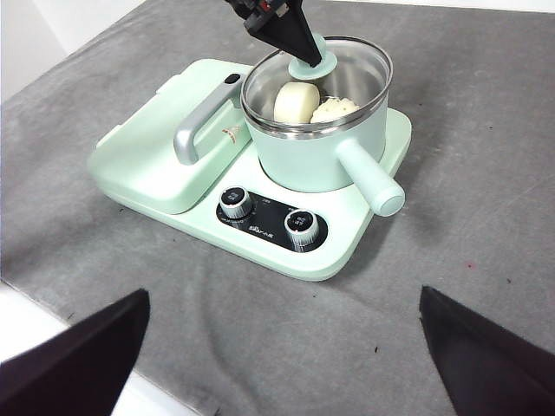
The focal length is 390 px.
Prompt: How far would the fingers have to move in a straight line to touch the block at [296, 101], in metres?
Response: 0.342 m.

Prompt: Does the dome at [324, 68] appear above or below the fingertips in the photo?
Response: Above.

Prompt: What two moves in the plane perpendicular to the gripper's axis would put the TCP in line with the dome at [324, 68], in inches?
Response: 1.6 in to the right, then 2.4 in up.

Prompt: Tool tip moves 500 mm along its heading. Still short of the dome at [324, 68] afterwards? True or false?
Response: False.

